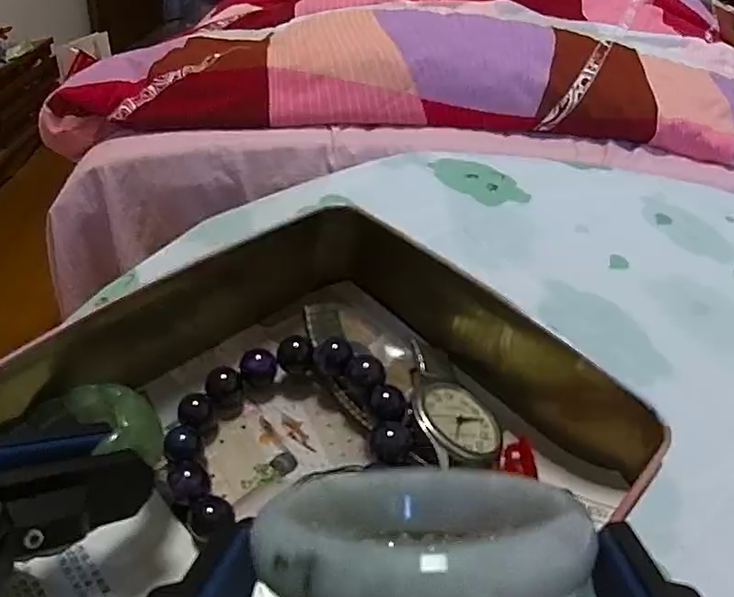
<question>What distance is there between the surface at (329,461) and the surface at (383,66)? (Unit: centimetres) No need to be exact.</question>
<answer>Looks like 65 cm.</answer>
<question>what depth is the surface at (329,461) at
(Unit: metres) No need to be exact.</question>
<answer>Maybe 0.17 m.</answer>
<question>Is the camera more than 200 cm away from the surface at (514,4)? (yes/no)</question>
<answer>No</answer>
